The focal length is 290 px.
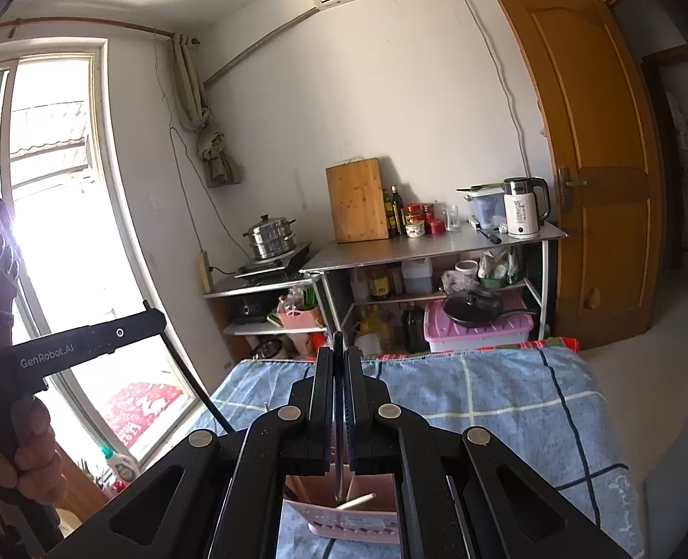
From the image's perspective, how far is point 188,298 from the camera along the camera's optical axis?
4.572ft

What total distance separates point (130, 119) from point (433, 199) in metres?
1.710

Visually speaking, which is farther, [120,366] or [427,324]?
[120,366]

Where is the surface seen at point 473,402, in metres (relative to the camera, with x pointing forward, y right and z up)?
(0.403, 0.214, -0.200)

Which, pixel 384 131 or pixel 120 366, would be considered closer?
pixel 384 131

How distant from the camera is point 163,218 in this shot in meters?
1.268

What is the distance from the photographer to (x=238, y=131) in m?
1.571

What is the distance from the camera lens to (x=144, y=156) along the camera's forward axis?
1.129 m

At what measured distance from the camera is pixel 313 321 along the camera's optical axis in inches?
54.16

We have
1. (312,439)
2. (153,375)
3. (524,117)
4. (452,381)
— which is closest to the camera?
(312,439)

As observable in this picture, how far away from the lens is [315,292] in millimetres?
1311

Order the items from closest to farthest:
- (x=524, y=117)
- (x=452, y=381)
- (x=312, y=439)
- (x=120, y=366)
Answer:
(x=312, y=439), (x=452, y=381), (x=524, y=117), (x=120, y=366)

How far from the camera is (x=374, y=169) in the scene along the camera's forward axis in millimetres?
1434

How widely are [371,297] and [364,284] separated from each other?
0.287 feet

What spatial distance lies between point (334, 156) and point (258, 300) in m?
0.925

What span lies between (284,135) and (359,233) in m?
0.753

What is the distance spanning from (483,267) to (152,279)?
5.529 feet

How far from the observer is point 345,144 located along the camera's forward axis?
1472 mm

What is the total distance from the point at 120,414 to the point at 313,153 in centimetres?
235.7

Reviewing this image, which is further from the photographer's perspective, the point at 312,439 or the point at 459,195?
the point at 459,195

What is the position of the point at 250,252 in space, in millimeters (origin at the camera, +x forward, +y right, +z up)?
(1834, -621, 181)

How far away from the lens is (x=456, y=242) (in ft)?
3.837

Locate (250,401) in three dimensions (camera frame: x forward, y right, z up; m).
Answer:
(0.541, -0.195, -0.257)
